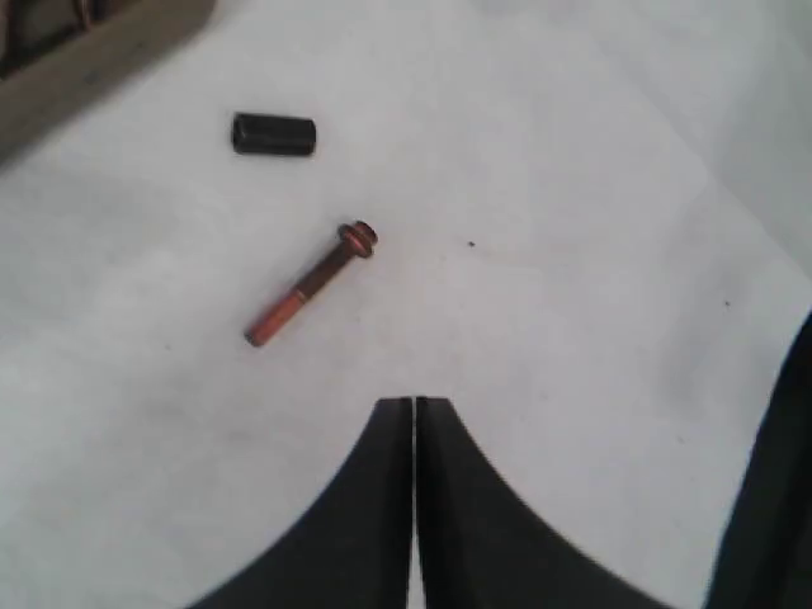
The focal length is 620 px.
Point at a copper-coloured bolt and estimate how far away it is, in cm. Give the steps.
Position in the image: (311, 284)
Endpoints: (252, 344), (369, 227)
Size in the image = √((369 − 252)² + (344 − 227)²) = 165 px
Real size ≈ 7.8 cm
Distance from the camera = focal length × real size / size in the image = 620 × 7.8 / 165 = 29.3 cm
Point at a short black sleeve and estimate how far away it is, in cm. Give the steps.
Position in the image: (274, 132)
Endpoints: (231, 132), (316, 137)
Size in the image = √((316 − 231)² + (137 − 132)²) = 85 px
Real size ≈ 3.9 cm
Distance from the camera = focal length × real size / size in the image = 620 × 3.9 / 85 = 28.4 cm
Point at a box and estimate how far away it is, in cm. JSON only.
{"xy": [90, 51], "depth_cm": 21.8}
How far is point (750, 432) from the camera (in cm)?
42.5
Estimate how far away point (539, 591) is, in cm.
6.1
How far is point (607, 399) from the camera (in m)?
0.37
